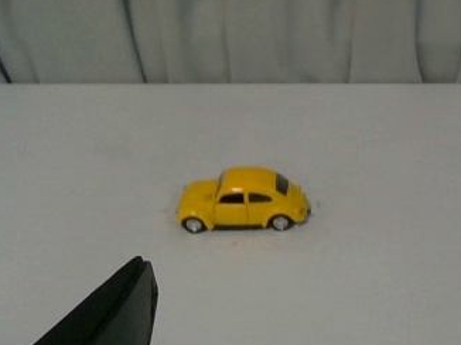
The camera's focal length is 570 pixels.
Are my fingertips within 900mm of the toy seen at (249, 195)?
yes
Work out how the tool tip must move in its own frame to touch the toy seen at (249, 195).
left by 59mm / down by 202mm / forward by 296mm
